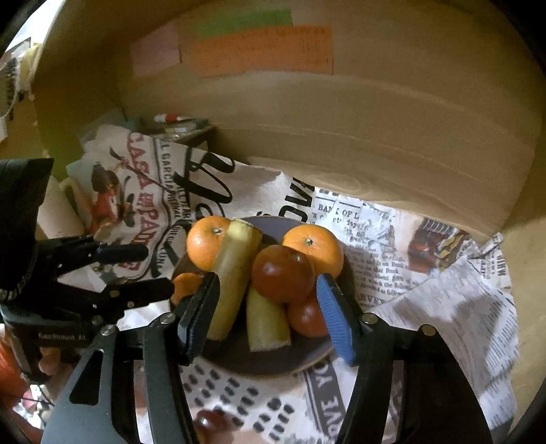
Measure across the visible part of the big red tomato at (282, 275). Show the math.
Physical size: about 4.3 cm
Edge pixels: (272, 300), (294, 249)
Apparent size = sqrt((294 - 272)^2 + (300 - 249)^2) = 56 px
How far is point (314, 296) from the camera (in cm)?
16.1
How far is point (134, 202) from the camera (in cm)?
29.0
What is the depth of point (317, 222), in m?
0.30
